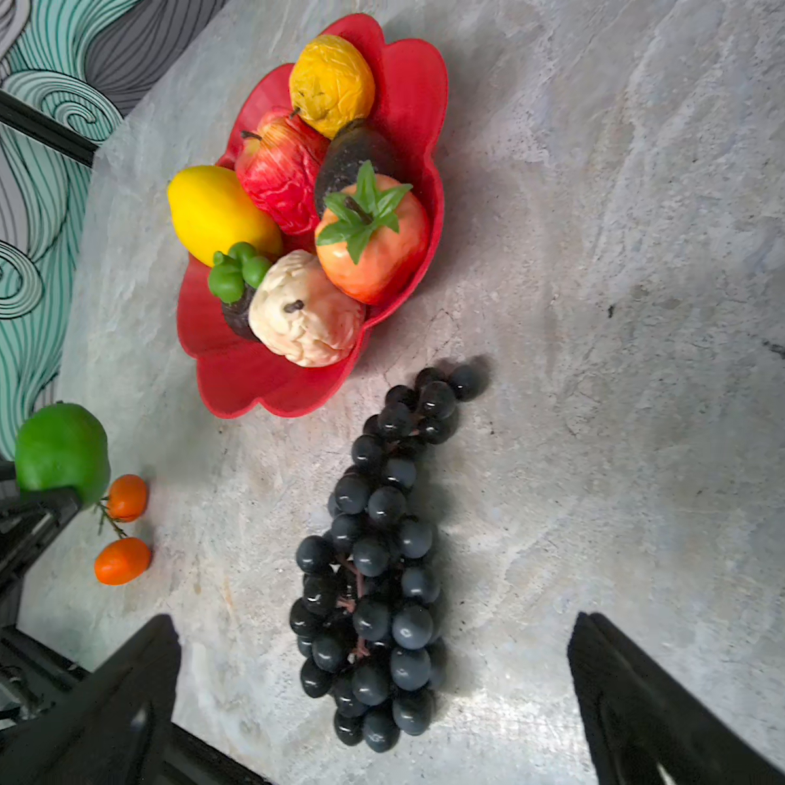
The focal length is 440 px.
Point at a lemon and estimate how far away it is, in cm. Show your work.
Location: (331, 77)
Opposite edges: (296, 107), (364, 61)
Size in pixels = √((364 - 296)² + (107 - 61)²) = 82 px
Physical size ≈ 4.9 cm
Depth = focal length · physical size / size in pixels = 440 · 4.9 / 82 = 26.3 cm
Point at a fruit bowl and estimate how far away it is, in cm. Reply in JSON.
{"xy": [244, 374], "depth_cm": 32.1}
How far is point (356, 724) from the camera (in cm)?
21.2
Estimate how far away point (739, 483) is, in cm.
16.4
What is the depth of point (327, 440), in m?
0.299
